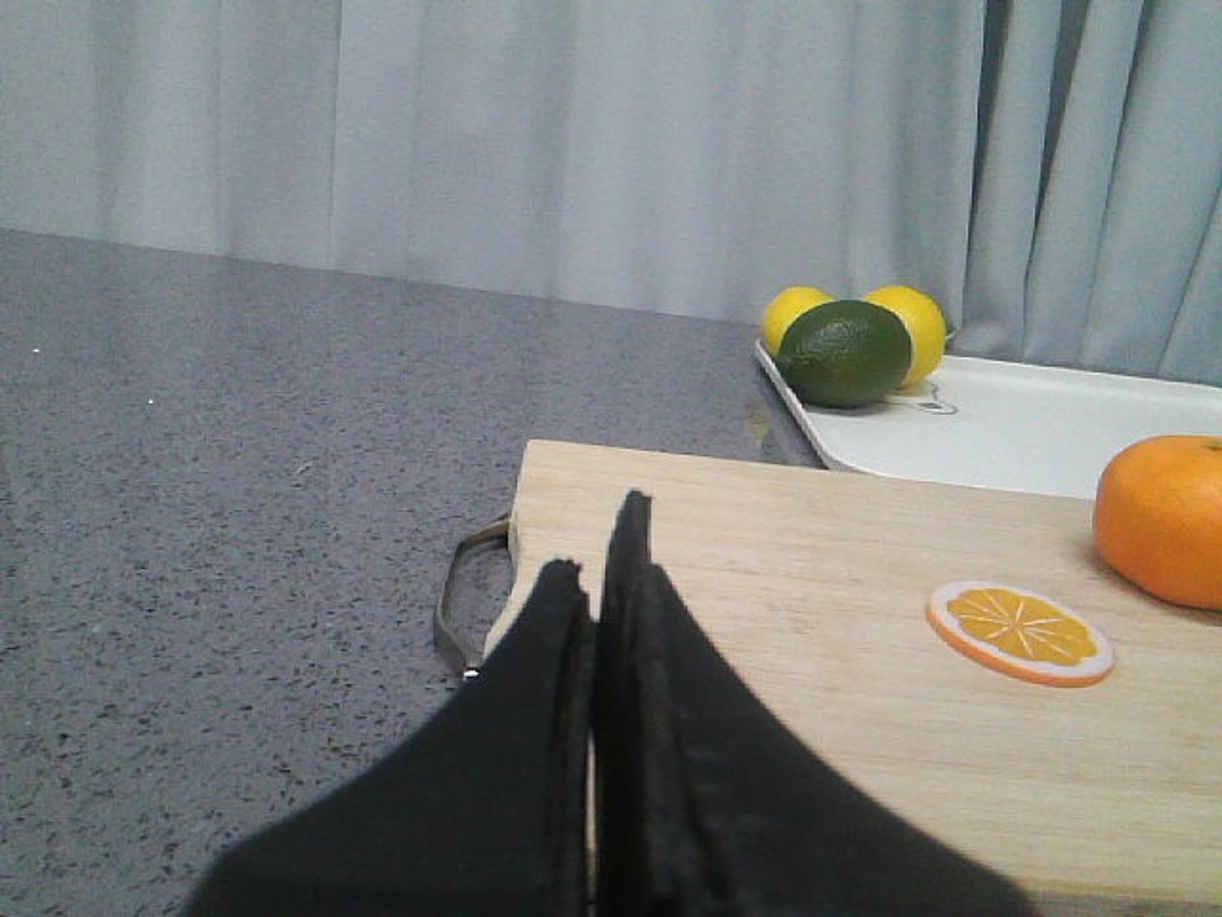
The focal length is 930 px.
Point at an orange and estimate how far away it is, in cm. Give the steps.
Location: (1165, 518)
Edge pixels: (1157, 436), (1157, 597)
Size in the image = 597 − 436 = 161 px
Physical size ≈ 6.1 cm
Depth = focal length × physical size ÷ size in the image = 930 × 6.1 ÷ 161 = 35.2 cm
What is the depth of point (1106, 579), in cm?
36.1
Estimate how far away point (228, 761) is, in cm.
23.1
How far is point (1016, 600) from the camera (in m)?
0.326
